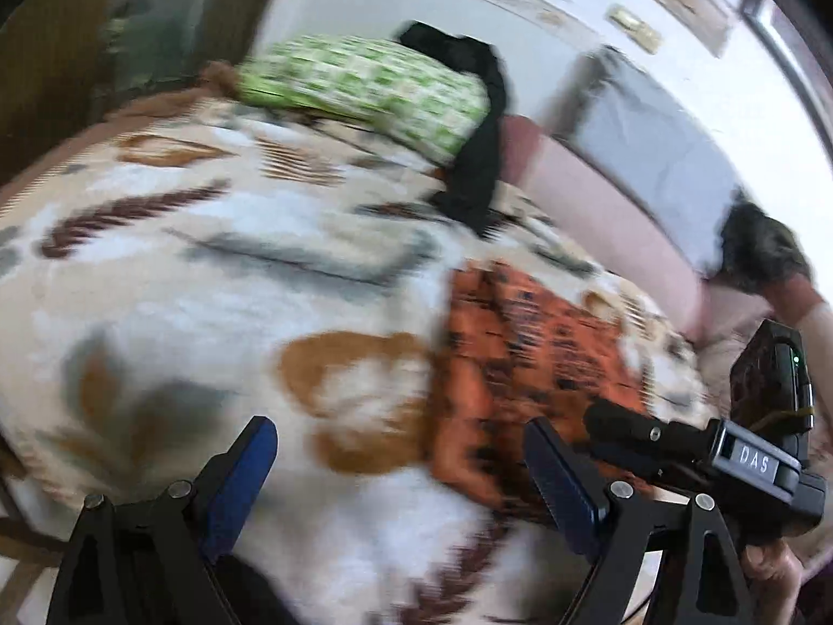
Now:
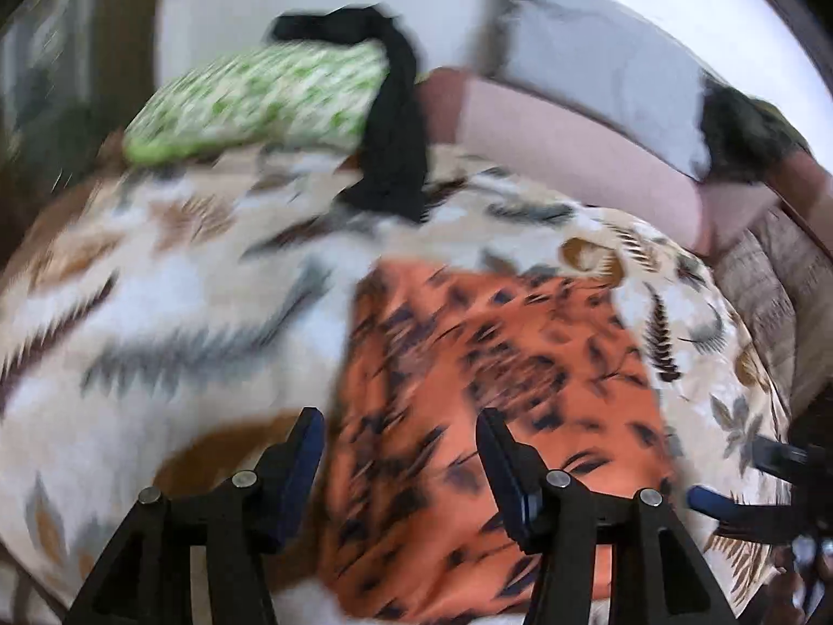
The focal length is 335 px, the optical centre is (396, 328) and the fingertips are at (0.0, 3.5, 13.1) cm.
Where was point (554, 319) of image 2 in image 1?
[598, 341]
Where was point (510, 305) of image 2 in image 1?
[573, 321]
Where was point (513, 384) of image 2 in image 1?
[578, 368]
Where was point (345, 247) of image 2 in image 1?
[447, 235]
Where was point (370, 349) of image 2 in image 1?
[482, 314]
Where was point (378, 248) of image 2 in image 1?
[465, 246]
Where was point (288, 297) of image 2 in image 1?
[406, 254]
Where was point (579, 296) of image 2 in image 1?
[608, 335]
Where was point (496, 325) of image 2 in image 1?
[568, 330]
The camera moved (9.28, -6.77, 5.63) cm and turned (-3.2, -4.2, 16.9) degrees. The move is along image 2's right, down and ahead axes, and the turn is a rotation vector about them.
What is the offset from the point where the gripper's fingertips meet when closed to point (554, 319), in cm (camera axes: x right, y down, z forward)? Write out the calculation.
Match in image 1: (598, 341)
Lens distortion: too large to triangulate
Depth by eye ≈ 24.3 cm
Right of the camera ≈ 12.5 cm
Down from the camera ≈ -0.8 cm
From the fingertips = (right, down, depth) − fingertips = (12.5, -0.8, 24.3) − (0.0, 3.5, 13.1) = (12.5, -4.3, 11.2) cm
If I closed now, would that point be between the fingertips? no
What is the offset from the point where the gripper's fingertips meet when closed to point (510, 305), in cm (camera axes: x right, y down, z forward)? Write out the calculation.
Match in image 1: (573, 321)
Lens distortion: too large to triangulate
Depth by eye ≈ 24.7 cm
Right of the camera ≈ 8.8 cm
Down from the camera ≈ -1.8 cm
From the fingertips = (right, down, depth) − fingertips = (8.8, -1.8, 24.7) − (0.0, 3.5, 13.1) = (8.8, -5.3, 11.6) cm
If I closed now, would that point be between the fingertips? no
